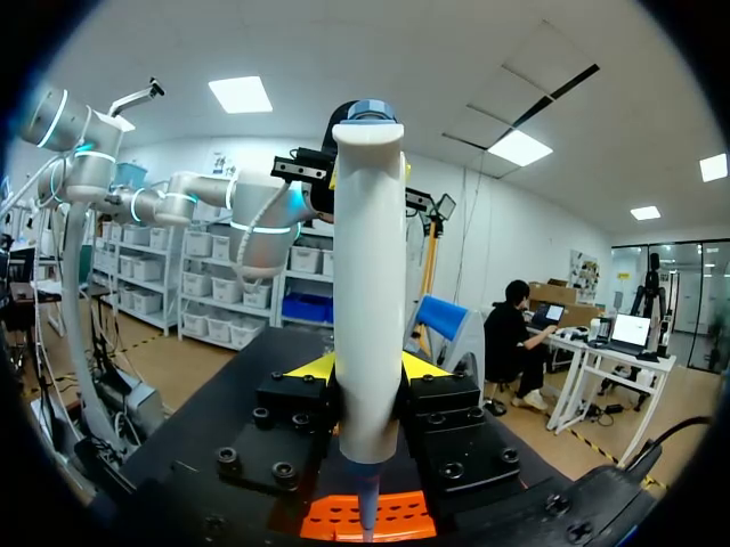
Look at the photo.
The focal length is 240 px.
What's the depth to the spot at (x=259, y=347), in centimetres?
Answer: 74.1
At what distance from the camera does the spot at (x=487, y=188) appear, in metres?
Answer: 2.991
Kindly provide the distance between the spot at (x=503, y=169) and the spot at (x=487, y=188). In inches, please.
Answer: 15.2
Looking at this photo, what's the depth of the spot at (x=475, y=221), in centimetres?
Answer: 295.3
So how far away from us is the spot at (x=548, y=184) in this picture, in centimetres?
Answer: 268.8
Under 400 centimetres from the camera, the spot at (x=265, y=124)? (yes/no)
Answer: yes
